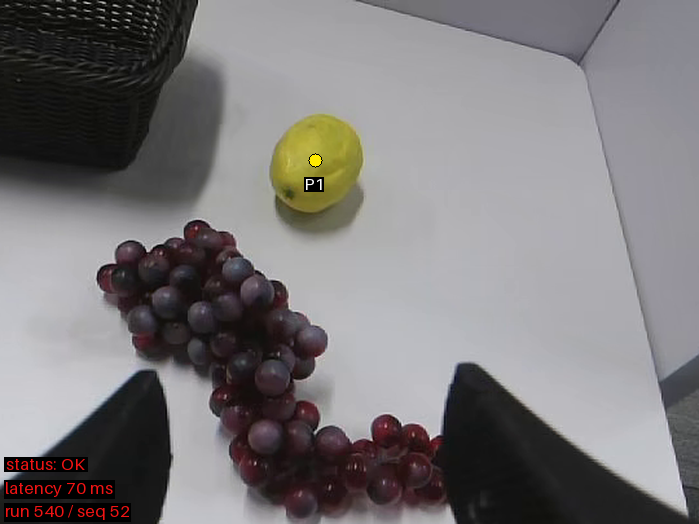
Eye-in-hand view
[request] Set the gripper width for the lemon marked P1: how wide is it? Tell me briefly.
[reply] Around 57 mm, I'd say.
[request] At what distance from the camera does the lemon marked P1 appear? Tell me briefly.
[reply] Close to 407 mm.
